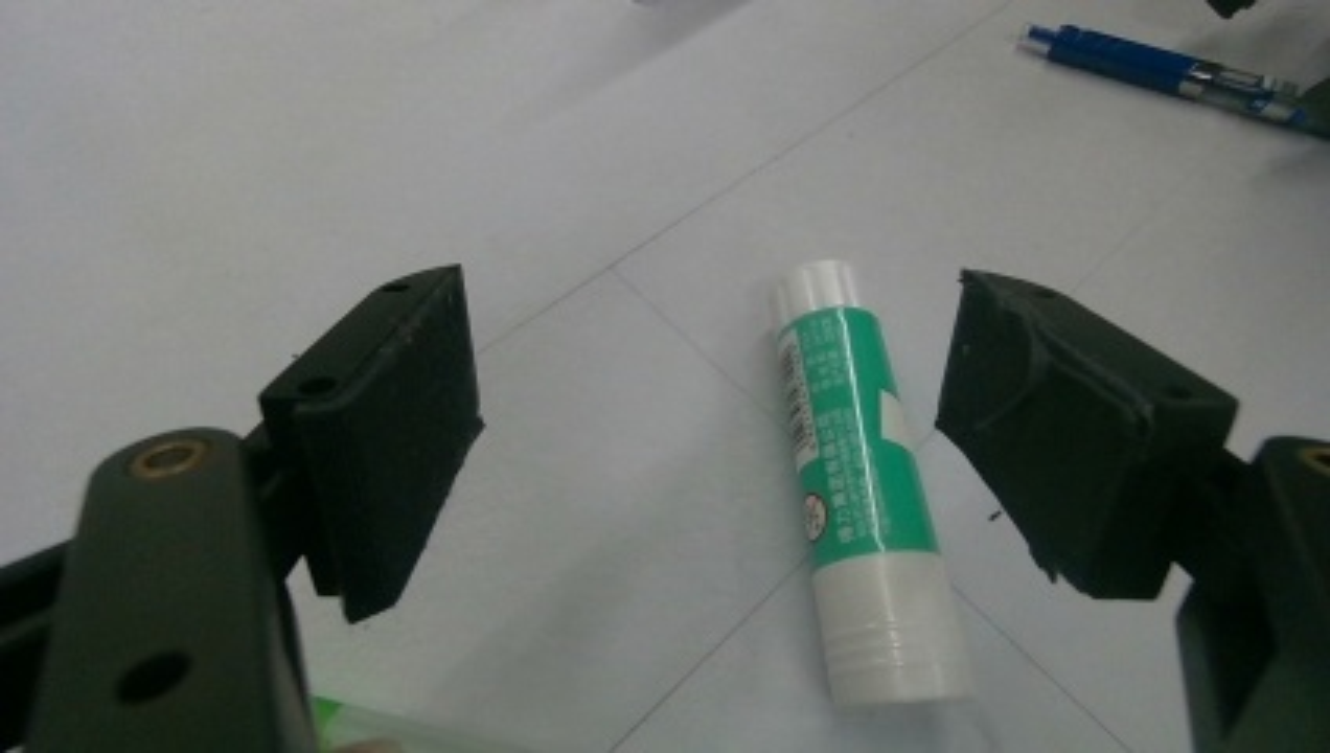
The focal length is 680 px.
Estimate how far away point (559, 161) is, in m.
0.213
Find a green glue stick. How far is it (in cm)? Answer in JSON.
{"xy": [892, 641], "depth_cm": 12.0}
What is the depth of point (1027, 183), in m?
0.212
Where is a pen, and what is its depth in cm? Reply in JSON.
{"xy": [1127, 61], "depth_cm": 23.1}
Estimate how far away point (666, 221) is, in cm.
20.1
